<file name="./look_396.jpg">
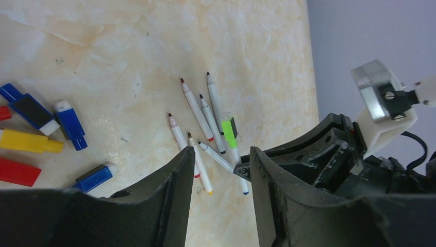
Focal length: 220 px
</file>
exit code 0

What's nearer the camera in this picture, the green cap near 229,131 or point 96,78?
point 96,78

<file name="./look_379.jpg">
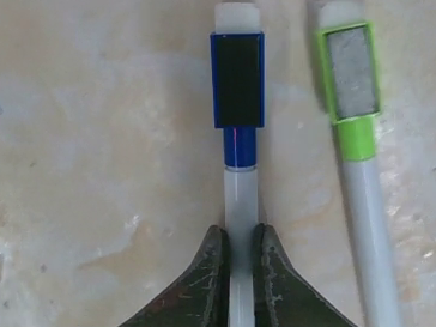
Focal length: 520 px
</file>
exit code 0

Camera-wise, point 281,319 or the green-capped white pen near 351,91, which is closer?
point 281,319

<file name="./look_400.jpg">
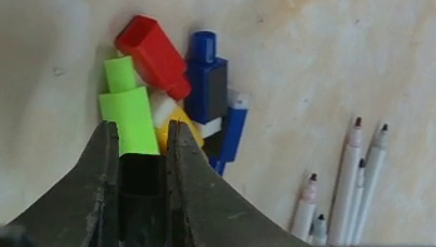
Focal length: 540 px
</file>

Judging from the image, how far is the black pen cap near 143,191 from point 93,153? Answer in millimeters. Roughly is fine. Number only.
20

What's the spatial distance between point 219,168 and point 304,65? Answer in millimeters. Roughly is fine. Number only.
78

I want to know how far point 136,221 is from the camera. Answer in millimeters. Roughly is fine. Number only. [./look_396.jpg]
49

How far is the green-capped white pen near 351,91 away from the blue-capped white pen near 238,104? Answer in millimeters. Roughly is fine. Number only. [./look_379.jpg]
28

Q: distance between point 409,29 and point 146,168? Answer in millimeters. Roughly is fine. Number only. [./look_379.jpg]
81

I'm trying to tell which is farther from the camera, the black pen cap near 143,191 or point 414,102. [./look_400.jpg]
point 414,102

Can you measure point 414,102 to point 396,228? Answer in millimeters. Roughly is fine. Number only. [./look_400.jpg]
111

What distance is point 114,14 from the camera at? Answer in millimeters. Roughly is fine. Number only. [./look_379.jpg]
137

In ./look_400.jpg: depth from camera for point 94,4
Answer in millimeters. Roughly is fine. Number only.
165

